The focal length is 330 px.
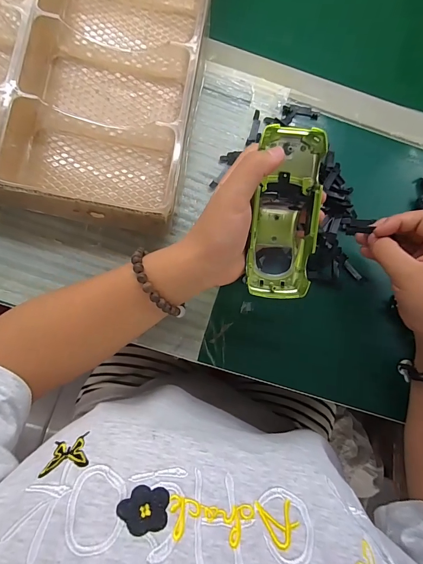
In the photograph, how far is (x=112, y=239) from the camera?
0.325 m

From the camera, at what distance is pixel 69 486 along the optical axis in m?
0.181

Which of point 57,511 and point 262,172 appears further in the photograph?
point 262,172

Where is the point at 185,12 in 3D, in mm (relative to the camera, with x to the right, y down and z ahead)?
(-28, -289, 352)

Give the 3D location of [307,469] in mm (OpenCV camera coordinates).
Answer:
(68, 133, 233)

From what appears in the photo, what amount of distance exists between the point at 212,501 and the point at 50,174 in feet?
1.005

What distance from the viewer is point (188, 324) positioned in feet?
1.075

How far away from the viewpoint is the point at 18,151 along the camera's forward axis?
31.3cm

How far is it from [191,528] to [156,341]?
16.2 cm

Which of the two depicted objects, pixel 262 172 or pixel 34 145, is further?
pixel 34 145

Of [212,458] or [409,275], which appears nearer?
[212,458]

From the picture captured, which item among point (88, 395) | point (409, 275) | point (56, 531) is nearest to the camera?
point (56, 531)

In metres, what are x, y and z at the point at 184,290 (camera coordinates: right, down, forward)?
(-0.021, 0.007, 0.258)

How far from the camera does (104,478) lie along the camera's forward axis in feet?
0.623

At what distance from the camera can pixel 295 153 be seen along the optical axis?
0.877 ft

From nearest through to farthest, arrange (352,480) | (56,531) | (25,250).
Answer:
(56,531)
(25,250)
(352,480)

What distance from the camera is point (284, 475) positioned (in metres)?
0.221

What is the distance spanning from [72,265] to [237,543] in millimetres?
262

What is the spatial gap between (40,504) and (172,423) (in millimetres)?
100

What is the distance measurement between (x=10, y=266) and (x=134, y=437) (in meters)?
0.210

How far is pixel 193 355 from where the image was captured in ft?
1.058

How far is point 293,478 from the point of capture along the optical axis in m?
0.221

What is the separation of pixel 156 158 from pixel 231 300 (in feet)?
0.533
